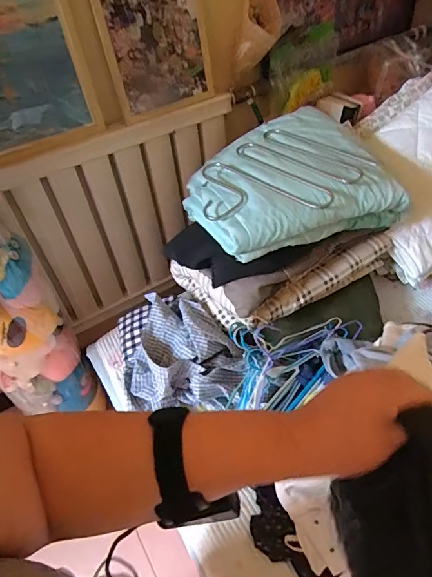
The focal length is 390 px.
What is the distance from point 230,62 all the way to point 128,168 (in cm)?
43.7

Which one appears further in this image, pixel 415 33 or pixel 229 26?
pixel 415 33

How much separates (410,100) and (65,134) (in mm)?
1015

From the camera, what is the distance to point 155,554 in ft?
3.525

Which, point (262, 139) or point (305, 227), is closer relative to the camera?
point (305, 227)

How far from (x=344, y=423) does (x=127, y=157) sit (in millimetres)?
1061

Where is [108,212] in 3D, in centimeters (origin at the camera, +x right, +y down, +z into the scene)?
(-35.4, -25.0, 129.8)

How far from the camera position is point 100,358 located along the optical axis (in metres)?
1.119

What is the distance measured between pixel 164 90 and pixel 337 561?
3.892ft

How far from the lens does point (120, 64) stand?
40.83 inches

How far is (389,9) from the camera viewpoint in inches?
58.05

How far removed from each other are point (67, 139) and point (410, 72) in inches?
47.12

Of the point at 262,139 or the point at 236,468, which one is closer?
the point at 236,468

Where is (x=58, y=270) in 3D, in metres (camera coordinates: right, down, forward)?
(-0.501, -0.059, 1.254)

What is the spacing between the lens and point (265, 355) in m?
0.899

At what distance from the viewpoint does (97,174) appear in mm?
1162

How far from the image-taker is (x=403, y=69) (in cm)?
138.9

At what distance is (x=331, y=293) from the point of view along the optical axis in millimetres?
1077

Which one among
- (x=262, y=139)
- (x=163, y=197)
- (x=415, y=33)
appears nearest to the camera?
(x=262, y=139)

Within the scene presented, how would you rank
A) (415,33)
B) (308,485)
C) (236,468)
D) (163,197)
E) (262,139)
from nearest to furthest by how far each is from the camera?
(236,468), (308,485), (262,139), (163,197), (415,33)

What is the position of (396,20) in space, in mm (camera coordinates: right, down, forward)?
(691, -1028, 1508)

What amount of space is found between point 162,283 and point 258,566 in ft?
3.185

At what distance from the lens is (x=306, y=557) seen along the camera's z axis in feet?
2.414
